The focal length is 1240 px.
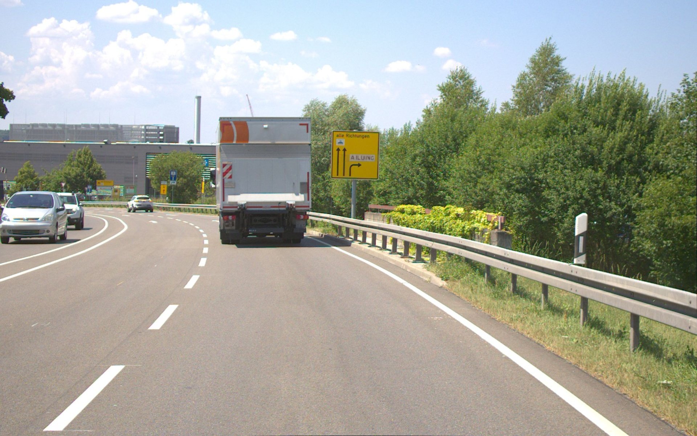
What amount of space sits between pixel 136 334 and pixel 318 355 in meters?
2.53

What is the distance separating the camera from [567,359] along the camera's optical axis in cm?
1128

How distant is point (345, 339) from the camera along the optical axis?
12753 millimetres

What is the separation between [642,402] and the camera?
908 cm

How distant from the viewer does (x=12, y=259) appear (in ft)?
89.4

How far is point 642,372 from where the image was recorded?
10.1 m

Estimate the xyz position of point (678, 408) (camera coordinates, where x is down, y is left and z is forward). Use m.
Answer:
(1.32, -2.27, 8.49)

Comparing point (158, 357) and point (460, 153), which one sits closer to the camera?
point (158, 357)

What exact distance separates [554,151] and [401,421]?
40.4 metres

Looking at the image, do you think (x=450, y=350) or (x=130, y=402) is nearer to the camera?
(x=130, y=402)

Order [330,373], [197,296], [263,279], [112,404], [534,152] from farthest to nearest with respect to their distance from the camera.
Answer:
[534,152] → [263,279] → [197,296] → [330,373] → [112,404]

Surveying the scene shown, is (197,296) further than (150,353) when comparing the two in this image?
Yes

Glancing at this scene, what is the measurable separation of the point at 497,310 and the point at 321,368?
565 cm

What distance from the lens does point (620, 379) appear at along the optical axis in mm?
10004

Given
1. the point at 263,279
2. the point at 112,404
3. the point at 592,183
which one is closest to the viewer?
the point at 112,404

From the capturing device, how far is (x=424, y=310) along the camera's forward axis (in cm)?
1586

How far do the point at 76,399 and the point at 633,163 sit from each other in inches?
1507

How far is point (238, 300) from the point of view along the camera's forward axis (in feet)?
56.9

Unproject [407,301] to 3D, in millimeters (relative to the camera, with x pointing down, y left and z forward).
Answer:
(1208, -844, 17263)

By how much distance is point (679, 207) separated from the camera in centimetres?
3788

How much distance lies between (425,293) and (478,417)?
10.3m

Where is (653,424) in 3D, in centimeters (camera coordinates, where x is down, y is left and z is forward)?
(138, -204, 823)

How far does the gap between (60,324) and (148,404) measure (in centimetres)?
550
